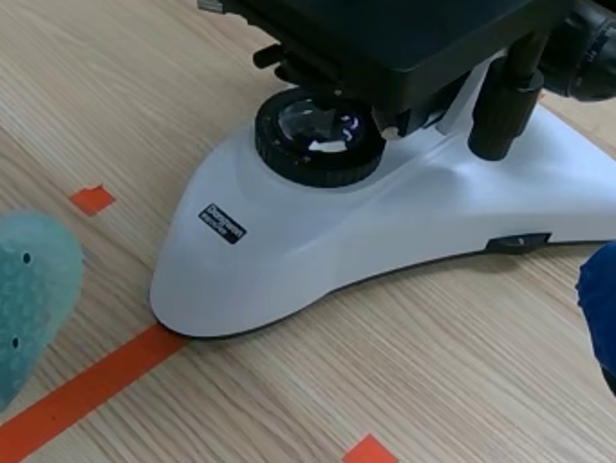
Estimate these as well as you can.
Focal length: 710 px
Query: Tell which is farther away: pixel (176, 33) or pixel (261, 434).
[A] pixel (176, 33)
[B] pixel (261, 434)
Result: A
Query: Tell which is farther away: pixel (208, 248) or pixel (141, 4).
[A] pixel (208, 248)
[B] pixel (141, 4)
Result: B
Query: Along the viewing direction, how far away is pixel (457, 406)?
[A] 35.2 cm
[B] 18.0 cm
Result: A
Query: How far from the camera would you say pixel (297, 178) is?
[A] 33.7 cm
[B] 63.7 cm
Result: A
